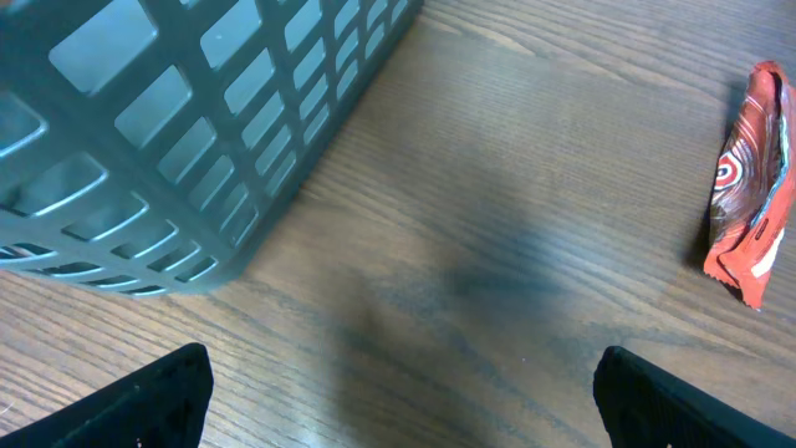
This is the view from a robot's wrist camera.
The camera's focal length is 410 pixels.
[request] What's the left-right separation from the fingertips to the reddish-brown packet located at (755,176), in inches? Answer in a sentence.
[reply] In the left-right direction, the reddish-brown packet located at (755,176) is displaced from the claw by 8.5 inches right.
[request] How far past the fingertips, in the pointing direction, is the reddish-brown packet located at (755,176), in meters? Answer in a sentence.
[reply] Along the gripper's pointing direction, the reddish-brown packet located at (755,176) lies ahead of the fingertips by 0.162 meters.
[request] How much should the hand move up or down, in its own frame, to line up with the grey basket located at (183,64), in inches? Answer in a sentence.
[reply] For the arm to point straight at the grey basket located at (183,64), its up/down shift in the gripper frame is 2.5 inches up.
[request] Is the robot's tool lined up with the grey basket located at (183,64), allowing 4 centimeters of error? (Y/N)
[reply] N
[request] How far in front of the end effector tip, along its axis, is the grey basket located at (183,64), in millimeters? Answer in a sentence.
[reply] Depth-wise, along the approach, the grey basket located at (183,64) lies in front of the fingers by 51 millimeters.
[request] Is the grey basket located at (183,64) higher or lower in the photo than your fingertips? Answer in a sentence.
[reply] In the photo, the grey basket located at (183,64) appears higher than the fingertips.
